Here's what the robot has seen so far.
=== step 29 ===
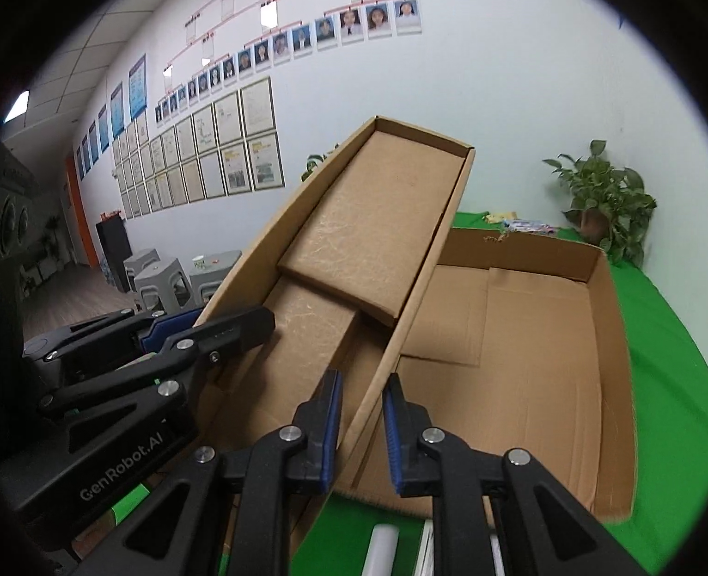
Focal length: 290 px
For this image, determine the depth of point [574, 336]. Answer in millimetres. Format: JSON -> {"estimate_mm": 259}
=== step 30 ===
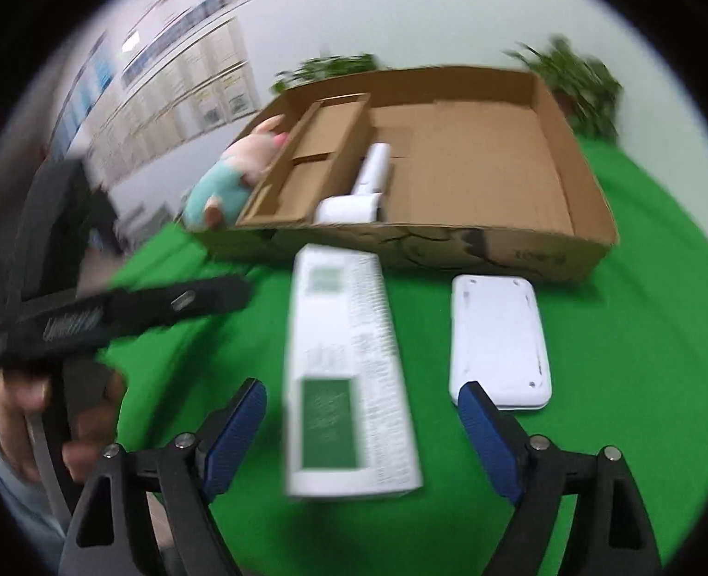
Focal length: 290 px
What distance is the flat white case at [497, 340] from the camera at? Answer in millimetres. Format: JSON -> {"estimate_mm": 158}
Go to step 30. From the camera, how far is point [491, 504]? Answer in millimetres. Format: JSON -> {"estimate_mm": 107}
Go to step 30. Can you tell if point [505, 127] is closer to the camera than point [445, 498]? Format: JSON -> {"estimate": false}
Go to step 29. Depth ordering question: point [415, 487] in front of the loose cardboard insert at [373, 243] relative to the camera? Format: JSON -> {"estimate": true}
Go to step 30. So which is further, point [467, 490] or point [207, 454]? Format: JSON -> {"estimate": "point [467, 490]"}
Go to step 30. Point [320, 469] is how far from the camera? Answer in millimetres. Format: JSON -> {"estimate_mm": 114}
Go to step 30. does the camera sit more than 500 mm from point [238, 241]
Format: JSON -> {"estimate": false}
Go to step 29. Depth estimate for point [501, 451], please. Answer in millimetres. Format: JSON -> {"estimate_mm": 212}
